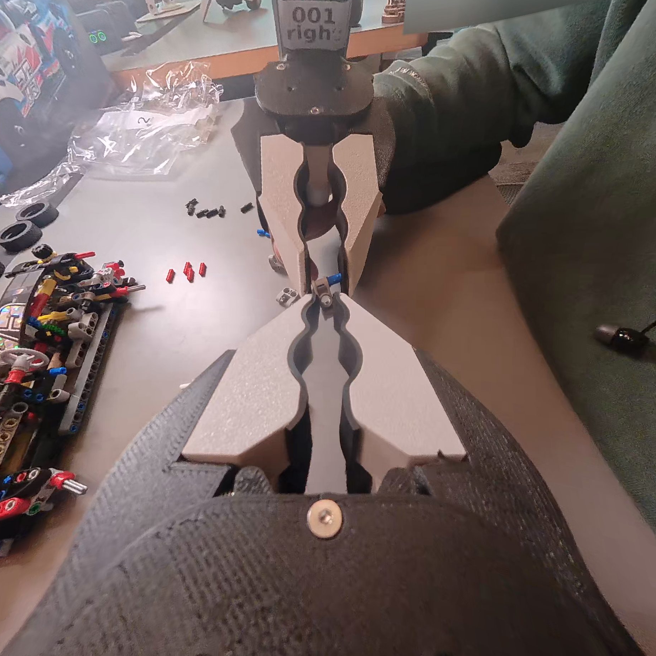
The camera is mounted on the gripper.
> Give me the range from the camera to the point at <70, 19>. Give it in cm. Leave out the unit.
42.9
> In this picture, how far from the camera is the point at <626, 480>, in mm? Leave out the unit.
155
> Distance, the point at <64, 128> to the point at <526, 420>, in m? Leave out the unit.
0.729
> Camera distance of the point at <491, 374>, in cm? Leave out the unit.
19.8
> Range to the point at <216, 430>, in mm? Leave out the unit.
70
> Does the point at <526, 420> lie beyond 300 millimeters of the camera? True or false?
false
